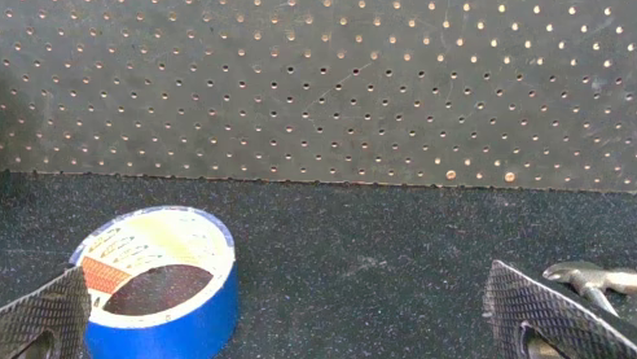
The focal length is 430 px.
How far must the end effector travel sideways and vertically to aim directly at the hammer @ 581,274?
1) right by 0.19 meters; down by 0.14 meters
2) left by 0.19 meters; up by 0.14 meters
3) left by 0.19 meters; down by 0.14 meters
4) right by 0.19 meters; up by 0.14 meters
1
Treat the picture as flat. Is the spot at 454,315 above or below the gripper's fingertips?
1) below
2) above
1
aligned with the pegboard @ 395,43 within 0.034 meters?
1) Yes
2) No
2
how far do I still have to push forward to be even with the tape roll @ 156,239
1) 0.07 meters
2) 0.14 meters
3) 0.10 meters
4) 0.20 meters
2
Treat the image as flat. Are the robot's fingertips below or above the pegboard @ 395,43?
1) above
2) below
2
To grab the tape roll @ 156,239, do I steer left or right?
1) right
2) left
2
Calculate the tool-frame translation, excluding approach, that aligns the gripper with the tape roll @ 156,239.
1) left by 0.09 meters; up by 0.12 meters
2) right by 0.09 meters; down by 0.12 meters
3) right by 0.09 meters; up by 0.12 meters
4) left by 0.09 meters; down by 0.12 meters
4
